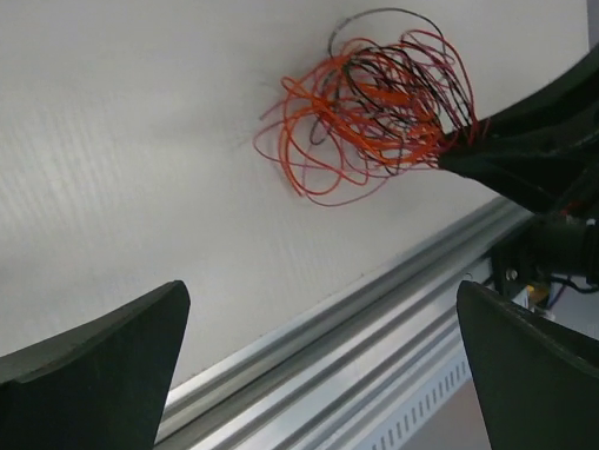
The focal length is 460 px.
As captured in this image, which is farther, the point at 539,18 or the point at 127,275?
the point at 539,18

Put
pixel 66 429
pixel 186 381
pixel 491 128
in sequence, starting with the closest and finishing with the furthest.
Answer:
pixel 66 429 → pixel 186 381 → pixel 491 128

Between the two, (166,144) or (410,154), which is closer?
(166,144)

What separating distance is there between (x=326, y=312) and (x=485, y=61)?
0.301 m

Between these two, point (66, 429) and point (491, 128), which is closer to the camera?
point (66, 429)

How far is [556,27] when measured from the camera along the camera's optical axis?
0.549 m

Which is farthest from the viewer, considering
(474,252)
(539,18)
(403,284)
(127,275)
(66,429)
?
(539,18)

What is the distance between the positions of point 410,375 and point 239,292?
202 millimetres

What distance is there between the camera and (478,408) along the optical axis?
0.486 meters

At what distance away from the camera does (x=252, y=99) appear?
286 millimetres

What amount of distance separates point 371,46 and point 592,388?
0.318 m

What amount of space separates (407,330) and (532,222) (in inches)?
9.50

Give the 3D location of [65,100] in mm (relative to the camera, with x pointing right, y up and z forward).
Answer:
(-110, 58, 223)

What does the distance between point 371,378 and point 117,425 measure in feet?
0.983

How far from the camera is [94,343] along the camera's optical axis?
0.309 feet

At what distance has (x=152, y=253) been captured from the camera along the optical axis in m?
0.253

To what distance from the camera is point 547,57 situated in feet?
1.769

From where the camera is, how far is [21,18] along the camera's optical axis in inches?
8.33

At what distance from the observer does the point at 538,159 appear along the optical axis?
0.866 ft

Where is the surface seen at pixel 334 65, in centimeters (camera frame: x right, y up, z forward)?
(2.5, 11.1, 32.4)

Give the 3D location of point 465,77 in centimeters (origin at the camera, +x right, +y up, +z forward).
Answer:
(15.0, 13.3, 41.2)

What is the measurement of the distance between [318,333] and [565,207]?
0.184 meters

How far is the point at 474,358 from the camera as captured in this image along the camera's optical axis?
13.0 centimetres
